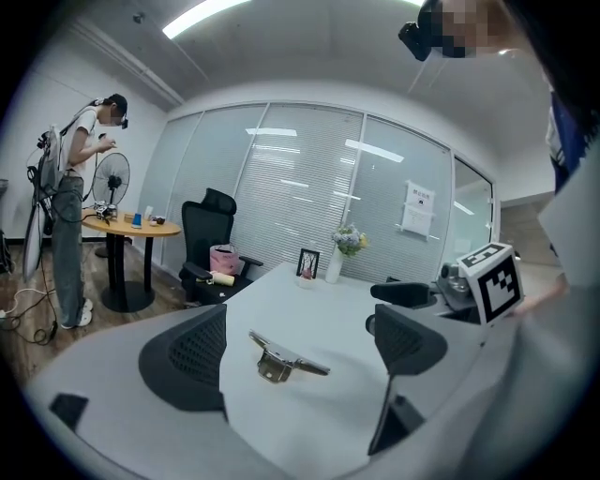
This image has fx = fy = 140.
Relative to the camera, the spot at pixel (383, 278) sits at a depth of 45.4 inches.
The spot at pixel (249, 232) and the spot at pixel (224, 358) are 47.2 inches apart.
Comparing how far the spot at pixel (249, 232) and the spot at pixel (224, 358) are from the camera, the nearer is the spot at pixel (224, 358).
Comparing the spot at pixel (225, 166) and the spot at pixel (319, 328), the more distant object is the spot at pixel (225, 166).
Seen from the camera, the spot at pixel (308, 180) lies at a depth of 47.7 inches.
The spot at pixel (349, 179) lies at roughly 46.0 inches from the camera.
